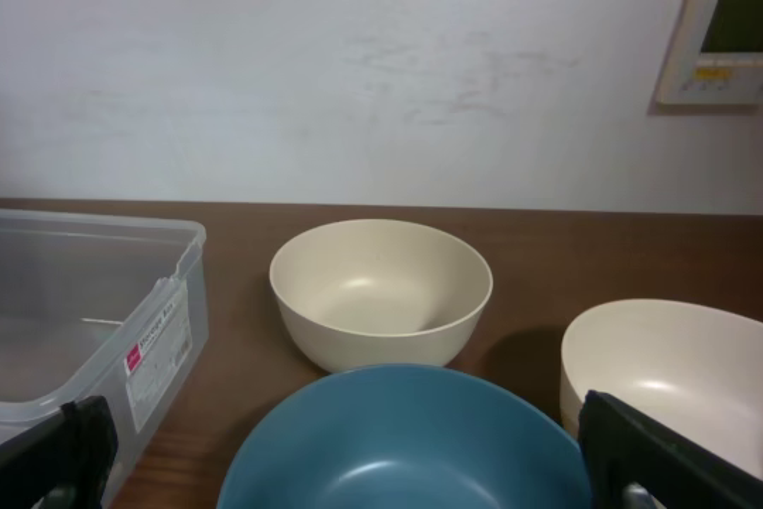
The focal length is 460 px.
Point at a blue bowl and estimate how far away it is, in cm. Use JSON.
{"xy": [406, 437], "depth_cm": 26.3}
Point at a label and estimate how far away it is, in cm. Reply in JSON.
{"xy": [158, 354], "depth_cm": 28.4}
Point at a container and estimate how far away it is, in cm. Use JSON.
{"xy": [61, 294], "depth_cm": 38.9}
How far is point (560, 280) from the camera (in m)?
0.465
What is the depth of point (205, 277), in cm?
47.1
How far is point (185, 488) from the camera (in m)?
0.266
